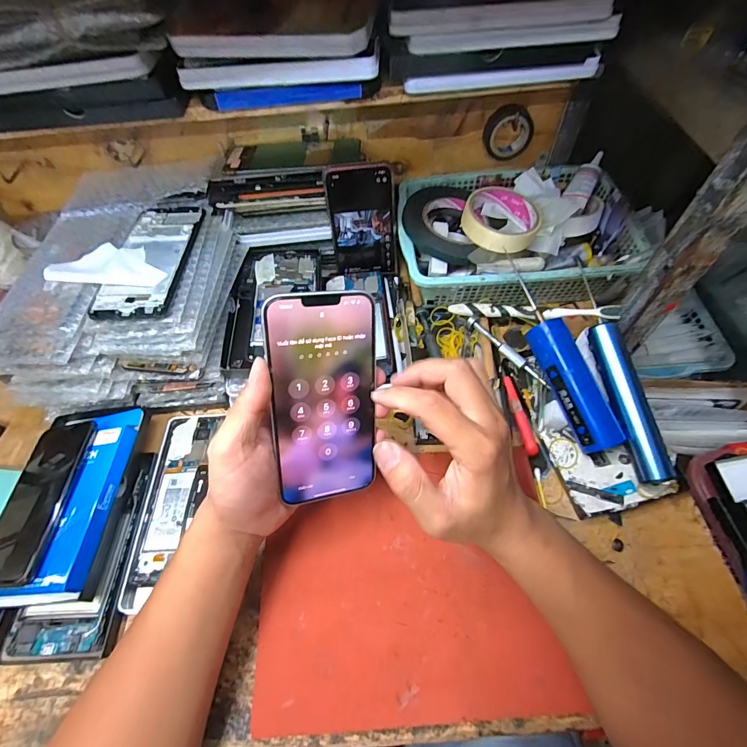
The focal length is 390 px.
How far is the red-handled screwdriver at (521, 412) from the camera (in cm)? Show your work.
Edges: (505, 374), (536, 456)
Real span across the line of sight ≈ 9.2 cm
Apparent span = √((536 - 505)² + (456 - 374)²) = 88 px
Depth = focal length × real span / apparent span = 390 × 9.2 / 88 = 40.8 cm
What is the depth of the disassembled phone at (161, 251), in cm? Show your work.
Edges: (90, 316), (205, 210)
Real span across the line of sight ≈ 15.6 cm
Apparent span = √((205 - 90)² + (316 - 210)²) = 156 px
Depth = focal length × real span / apparent span = 390 × 15.6 / 156 = 39.0 cm
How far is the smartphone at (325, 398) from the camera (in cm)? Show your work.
Edges: (317, 291), (332, 497)
Real span across the line of sight ≈ 15.0 cm
Apparent span = √((332 - 317)² + (497 - 291)²) = 207 px
Depth = focal length × real span / apparent span = 390 × 15.0 / 207 = 28.3 cm
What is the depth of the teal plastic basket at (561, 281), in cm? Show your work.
Edges: (400, 250), (647, 235)
Real span across the line of sight ≈ 31.1 cm
Apparent span = √((647 - 400)² + (250 - 235)²) = 247 px
Depth = focal length × real span / apparent span = 390 × 31.1 / 247 = 49.1 cm
